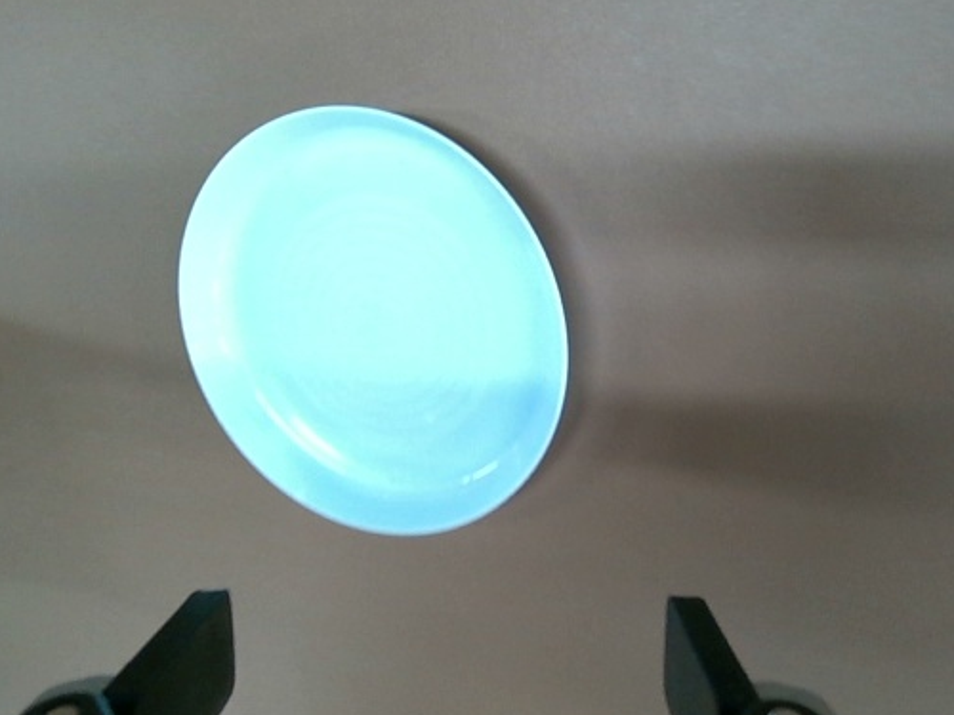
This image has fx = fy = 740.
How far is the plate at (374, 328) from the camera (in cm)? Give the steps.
Real size ≈ 18.7 cm
Edges: (273, 121), (473, 520)
Size in the image = √((473 − 273)² + (520 − 121)²) = 446 px
Depth = focal length × real size ÷ size in the image = 740 × 18.7 ÷ 446 = 31.0 cm
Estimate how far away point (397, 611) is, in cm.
37.1
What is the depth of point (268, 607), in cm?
40.6
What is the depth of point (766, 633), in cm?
30.1
